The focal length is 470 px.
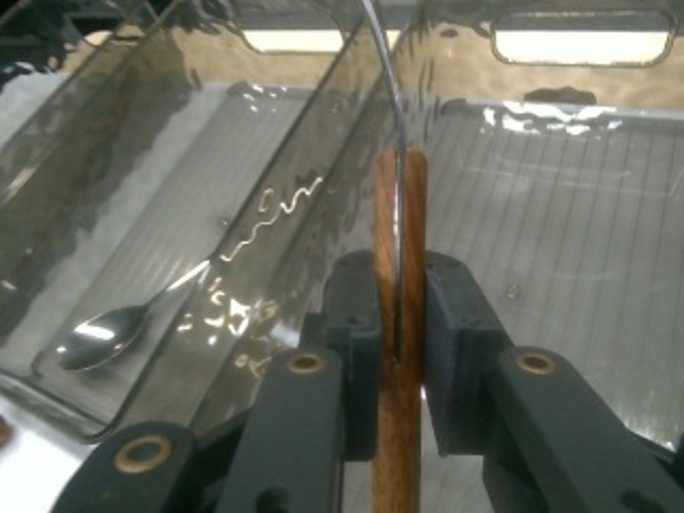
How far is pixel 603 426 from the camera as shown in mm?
55

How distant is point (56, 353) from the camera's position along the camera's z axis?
257 millimetres

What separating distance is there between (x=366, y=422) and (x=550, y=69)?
0.818 ft

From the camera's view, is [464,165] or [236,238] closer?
[236,238]

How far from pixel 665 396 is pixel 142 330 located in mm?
263

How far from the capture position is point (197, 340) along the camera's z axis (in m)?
0.178

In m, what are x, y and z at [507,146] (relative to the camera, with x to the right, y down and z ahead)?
(0.097, -0.064, 0.268)

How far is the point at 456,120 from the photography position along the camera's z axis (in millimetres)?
290

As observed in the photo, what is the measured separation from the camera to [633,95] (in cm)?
24.7

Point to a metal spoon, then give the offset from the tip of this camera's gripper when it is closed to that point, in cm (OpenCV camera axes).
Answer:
(103, 334), offset (-14.4, 3.7, 14.8)

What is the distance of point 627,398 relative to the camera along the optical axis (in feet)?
0.605

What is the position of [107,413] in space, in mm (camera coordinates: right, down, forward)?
(-126, 84, 252)

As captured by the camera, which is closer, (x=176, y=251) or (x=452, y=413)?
(x=452, y=413)

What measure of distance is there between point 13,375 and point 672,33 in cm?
40.4

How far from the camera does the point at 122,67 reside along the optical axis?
0.296 m

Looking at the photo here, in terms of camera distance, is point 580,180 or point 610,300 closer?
point 610,300

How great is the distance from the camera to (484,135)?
10.92 inches

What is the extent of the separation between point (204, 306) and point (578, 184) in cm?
19.8
